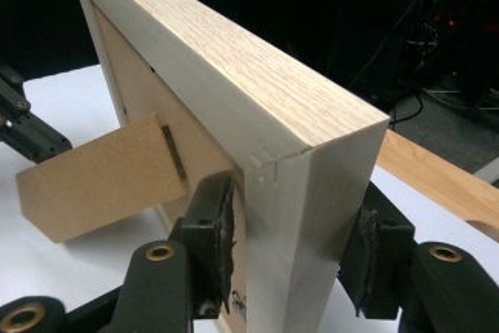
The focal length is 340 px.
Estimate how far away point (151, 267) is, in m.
0.064
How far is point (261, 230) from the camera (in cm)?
8.9
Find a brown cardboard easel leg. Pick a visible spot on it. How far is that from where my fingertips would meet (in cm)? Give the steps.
Where the fingertips would meet: pixel (275, 204), depth ≈ 11.2 cm
Brown cardboard easel leg: pixel (111, 178), depth ≈ 20.6 cm
Ahead = object depth - fingertip depth = 20.6 - 11.2 = 9.4 cm
Right of the fingertips ≈ -9.4 cm
Down from the fingertips ≈ -1.1 cm
Total distance = √(ahead² + right² + down²) = √(9.4² + (-9.4)² + (-1.1)²) = 13.3 cm
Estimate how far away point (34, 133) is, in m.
0.235
